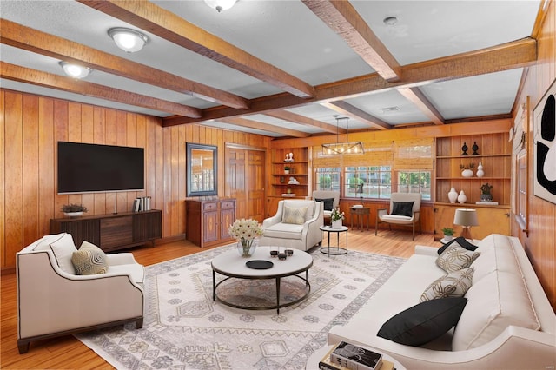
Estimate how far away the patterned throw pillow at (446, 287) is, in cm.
198.2
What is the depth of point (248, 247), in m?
3.59
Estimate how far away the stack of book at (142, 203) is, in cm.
564.8
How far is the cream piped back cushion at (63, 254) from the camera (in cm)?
266.0
